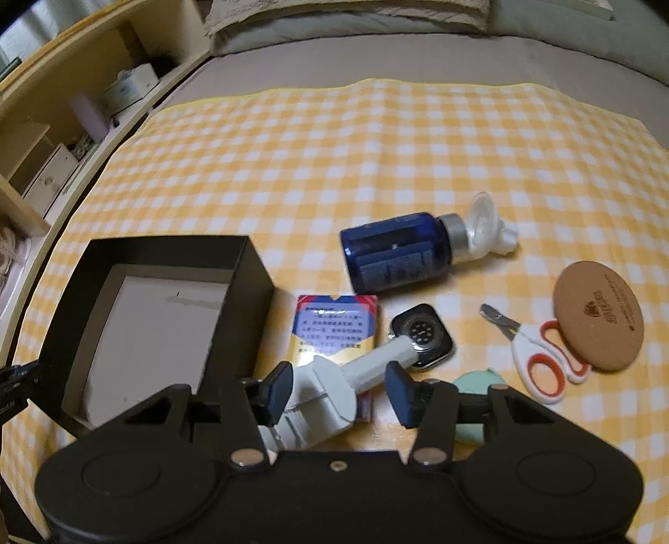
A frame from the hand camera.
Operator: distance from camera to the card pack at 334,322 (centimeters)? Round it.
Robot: The card pack at 334,322 sits about 22 cm away.
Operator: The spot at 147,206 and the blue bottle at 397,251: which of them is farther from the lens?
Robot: The spot at 147,206 is deeper.
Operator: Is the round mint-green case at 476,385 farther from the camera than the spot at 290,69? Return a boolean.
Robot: False
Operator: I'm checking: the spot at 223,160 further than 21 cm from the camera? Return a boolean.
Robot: True
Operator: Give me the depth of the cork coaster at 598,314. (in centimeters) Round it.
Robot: The camera is 18 cm from the cork coaster at 598,314.
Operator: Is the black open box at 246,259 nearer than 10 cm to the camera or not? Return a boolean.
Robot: False
